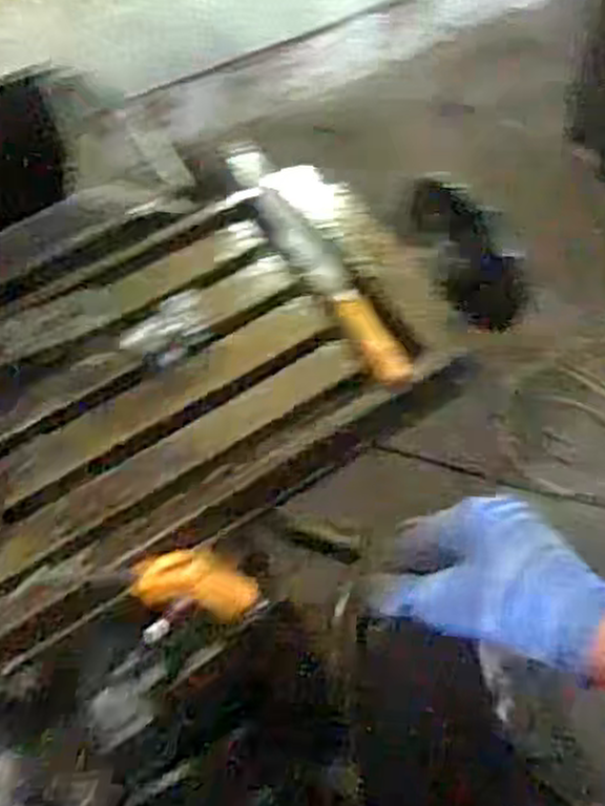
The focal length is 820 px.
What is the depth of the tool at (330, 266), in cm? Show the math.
Edges: (233, 147), (405, 386)
Physical size across the view ~ 23.4 cm
Apparent size = sqrt((405 - 233)**2 + (386 - 147)**2) = 294 px
Distance = focal length * physical size / apparent size = 820 * 23.4 / 294 = 65.3 cm
